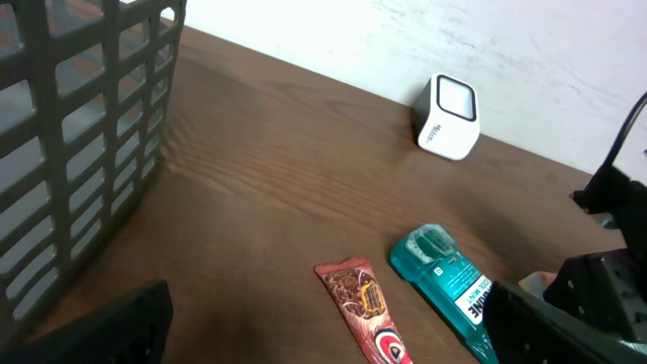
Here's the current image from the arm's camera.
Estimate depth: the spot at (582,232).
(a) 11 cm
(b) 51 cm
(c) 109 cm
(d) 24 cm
(b)
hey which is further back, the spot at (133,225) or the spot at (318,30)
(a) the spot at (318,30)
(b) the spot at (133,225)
(a)
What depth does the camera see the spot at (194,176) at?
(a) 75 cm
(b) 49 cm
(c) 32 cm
(c)
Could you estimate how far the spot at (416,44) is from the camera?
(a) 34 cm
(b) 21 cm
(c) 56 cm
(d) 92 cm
(c)
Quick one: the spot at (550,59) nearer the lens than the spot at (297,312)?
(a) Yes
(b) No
(b)
